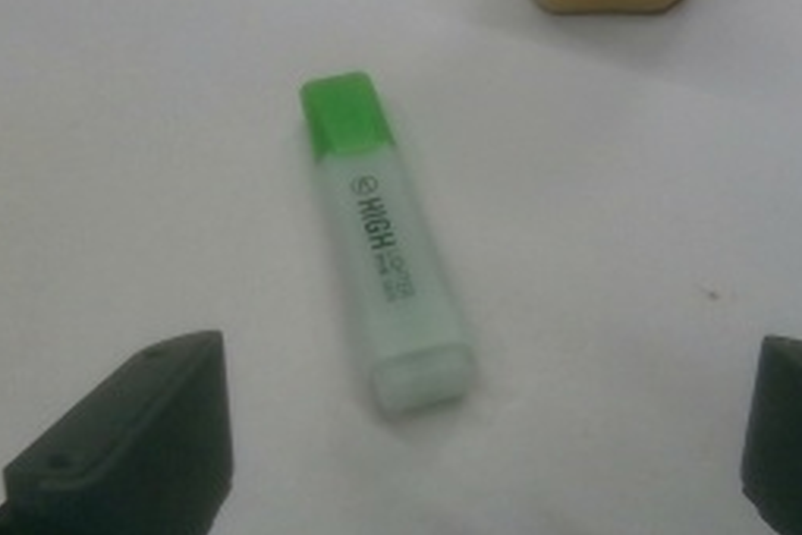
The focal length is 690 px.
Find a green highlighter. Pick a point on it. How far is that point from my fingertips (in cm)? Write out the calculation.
Where the fingertips would meet: at (477, 360), depth ≈ 11.2 cm
Green highlighter: at (388, 240), depth ≈ 17.4 cm
Ahead = object depth - fingertip depth = 17.4 - 11.2 = 6.2 cm
Right of the fingertips ≈ -1.8 cm
Down from the fingertips ≈ -2.7 cm
Distance = √(ahead² + right² + down²) = √(6.2² + (-1.8)² + (-2.7)²) = 7.0 cm
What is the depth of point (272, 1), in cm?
27.5
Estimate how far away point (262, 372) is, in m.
0.168
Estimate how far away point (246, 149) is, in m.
0.220
